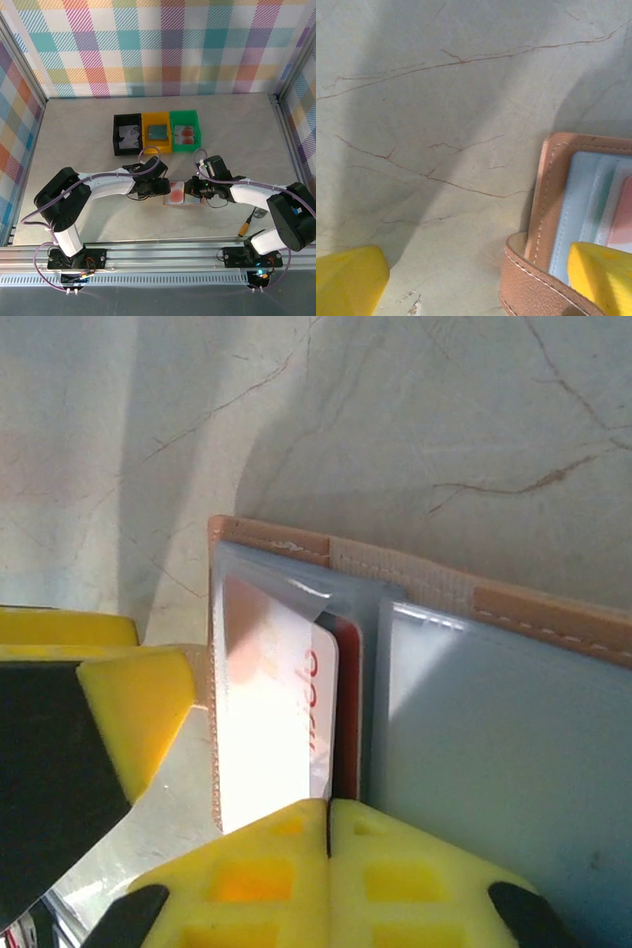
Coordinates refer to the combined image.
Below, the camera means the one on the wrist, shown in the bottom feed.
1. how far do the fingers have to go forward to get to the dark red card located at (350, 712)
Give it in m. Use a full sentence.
Only counting the approach direction, the dark red card located at (350, 712) is forward of the fingertip plane by 0.010m.
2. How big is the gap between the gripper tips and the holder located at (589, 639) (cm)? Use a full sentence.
The straight-line distance between the gripper tips and the holder located at (589, 639) is 5.5cm.
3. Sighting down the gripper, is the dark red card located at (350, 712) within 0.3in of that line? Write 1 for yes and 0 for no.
0
